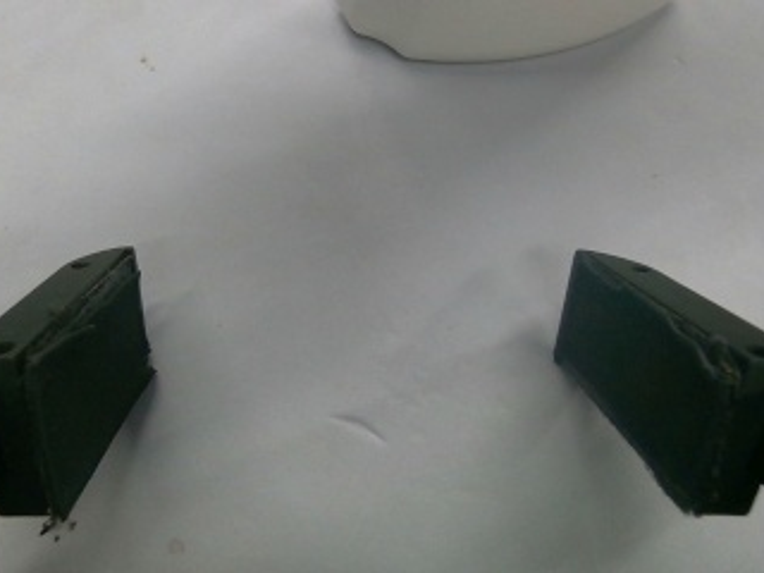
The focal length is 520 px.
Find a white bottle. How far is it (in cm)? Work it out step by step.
Position in the image: (440, 29)
Edges: (354, 31), (617, 31)
Apparent size = 617 - 354 = 263 px
Real size ≈ 7.2 cm
Depth = focal length × real size / apparent size = 520 × 7.2 / 263 = 14.2 cm
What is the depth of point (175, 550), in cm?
8.9
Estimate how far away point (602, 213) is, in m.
0.117
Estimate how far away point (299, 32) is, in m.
0.139
